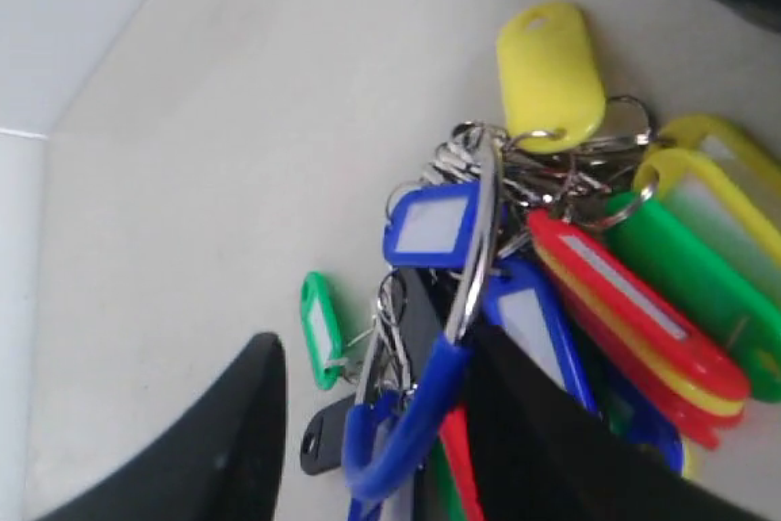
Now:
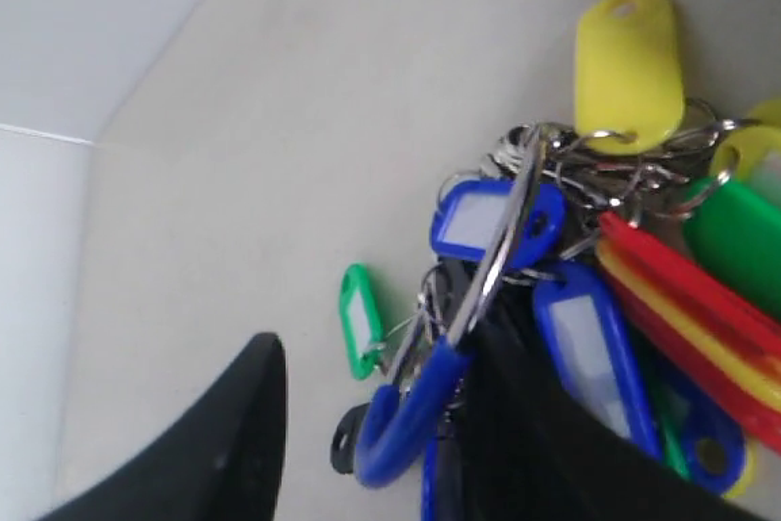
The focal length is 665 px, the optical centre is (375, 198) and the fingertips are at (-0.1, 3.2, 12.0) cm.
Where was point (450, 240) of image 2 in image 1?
[402, 249]
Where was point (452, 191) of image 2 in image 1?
[400, 202]
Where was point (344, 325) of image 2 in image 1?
[306, 333]
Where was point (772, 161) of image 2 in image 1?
[689, 181]
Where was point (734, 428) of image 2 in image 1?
[665, 427]
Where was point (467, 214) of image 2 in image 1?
[416, 223]
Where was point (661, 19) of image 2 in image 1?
[573, 31]
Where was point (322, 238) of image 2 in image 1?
[279, 245]
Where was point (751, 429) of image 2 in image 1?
[682, 426]
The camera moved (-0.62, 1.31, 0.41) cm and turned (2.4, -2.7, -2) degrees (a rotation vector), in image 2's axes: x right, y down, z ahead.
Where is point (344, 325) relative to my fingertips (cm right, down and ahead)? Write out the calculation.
In image 1: (306, 333)
Lens distortion: small
Corrected for the turn = (306, 333) rotated by (-2.4, 2.7, 2) degrees = (332, 360)
Parallax in y = 360 - 325 = 35 px
Pixels from centre = 360 - 198 = 162 px
Depth = (focal length * move down - pixels from centre * move ahead) / parallax = (665 * 1.31 - 162 * 0.41) / 35 = (871.15 - 66.42) / 35 = 804.73 / 35 = 23.0 cm
Right of the camera = (x - centre x) * depth / focal length = (344 - 375) * 23.0 / 665 = -1.1 cm
Down from the camera = (y - centre y) * depth / focal length = (325 - 198) * 23.0 / 665 = 4.4 cm
Offset = (right, down, depth) - fingertips = (-1.1, 4.4, 23.0) - (-0.1, 3.2, 12.0) = (-1.0, 1.2, 11.0) cm
If I closed now, would that point be between the fingertips? no
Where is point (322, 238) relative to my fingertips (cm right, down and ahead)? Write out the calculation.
In image 1: (279, 245)
Lens distortion: small
Corrected for the turn = (279, 245) rotated by (-2.4, 2.7, 2) degrees = (308, 270)
Parallax in y = 270 - 238 = 32 px
Pixels from centre = 270 - 198 = 72 px
Depth = (focal length * move down - pixels from centre * move ahead) / parallax = (665 * 1.31 - 72 * 0.41) / 32 = (871.15 - 29.52) / 32 = 841.63 / 32 = 26.3 cm
Right of the camera = (x - centre x) * depth / focal length = (322 - 375) * 26.3 / 665 = -2.1 cm
Down from the camera = (y - centre y) * depth / focal length = (238 - 198) * 26.3 / 665 = 1.6 cm
Offset = (right, down, depth) - fingertips = (-2.1, 1.6, 26.3) - (-0.1, 3.2, 12.0) = (-2.0, -1.6, 14.3) cm
If I closed now, would that point be between the fingertips? no
